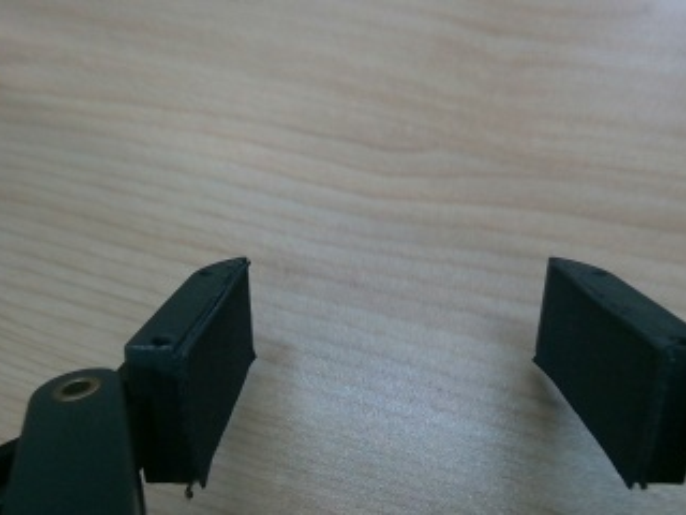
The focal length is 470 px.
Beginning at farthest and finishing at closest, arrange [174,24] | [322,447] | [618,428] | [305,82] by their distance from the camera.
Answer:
[174,24]
[305,82]
[322,447]
[618,428]

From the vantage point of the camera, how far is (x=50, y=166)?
15.3 cm

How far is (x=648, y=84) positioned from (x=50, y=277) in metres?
0.197

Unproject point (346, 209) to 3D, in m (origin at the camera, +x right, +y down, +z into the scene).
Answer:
(0.001, -0.014, 0.137)

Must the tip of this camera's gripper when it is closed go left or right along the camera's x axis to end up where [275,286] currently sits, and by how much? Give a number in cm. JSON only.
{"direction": "left", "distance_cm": 3.0}

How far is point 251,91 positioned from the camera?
0.537 feet

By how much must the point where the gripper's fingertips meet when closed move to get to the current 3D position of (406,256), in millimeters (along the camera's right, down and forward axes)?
(5, -7, 16)

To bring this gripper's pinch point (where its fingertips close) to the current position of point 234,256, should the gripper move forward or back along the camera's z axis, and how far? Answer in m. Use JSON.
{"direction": "forward", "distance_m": 0.020}

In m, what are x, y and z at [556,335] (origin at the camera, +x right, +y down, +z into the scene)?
(0.041, 0.015, 0.087)

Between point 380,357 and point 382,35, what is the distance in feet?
0.405

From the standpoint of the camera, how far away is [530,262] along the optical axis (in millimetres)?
125

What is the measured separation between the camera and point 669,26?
16.7cm

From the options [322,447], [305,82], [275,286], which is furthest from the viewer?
[305,82]

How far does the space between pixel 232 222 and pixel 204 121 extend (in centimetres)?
4.4

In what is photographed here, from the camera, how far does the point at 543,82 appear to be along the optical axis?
0.515ft

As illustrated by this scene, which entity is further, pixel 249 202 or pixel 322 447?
pixel 249 202

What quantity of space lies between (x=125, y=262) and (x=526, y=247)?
0.368 feet

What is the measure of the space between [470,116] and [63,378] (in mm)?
133

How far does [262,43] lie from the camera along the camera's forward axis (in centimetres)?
17.6

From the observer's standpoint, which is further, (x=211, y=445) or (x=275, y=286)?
(x=275, y=286)

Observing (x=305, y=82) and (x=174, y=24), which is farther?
(x=174, y=24)

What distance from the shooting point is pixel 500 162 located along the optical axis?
0.142 m

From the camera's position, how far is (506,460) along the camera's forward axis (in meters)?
0.102

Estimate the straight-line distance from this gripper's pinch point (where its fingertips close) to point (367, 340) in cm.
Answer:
1.6

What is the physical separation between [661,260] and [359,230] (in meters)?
0.082

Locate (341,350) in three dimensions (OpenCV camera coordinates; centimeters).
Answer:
(0.0, 2.3, 11.6)

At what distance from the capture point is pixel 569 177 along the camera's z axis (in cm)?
13.7
